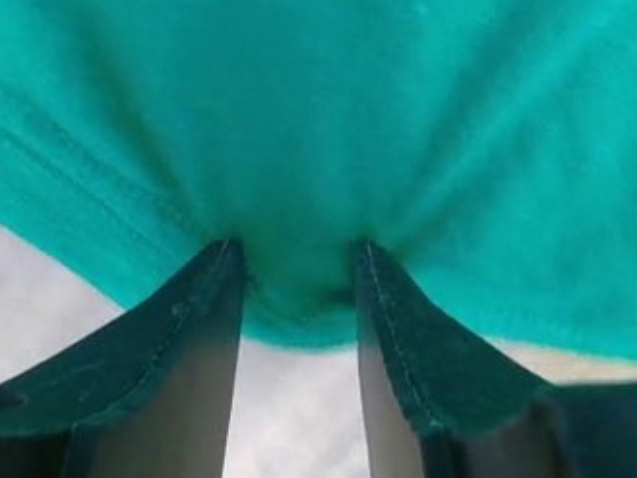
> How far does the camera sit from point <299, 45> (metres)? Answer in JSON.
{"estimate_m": 0.127}
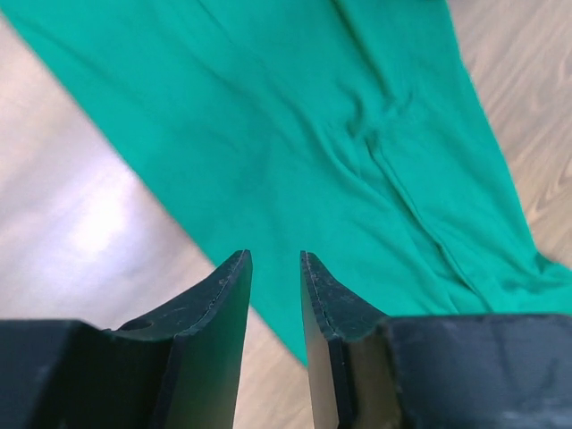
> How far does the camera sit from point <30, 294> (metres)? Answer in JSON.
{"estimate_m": 0.188}
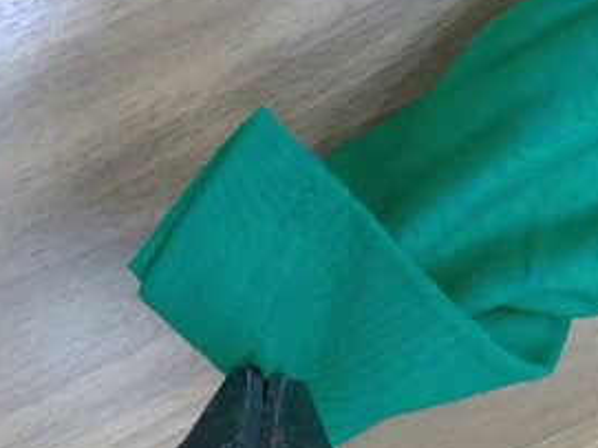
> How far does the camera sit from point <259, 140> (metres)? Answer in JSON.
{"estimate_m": 0.146}
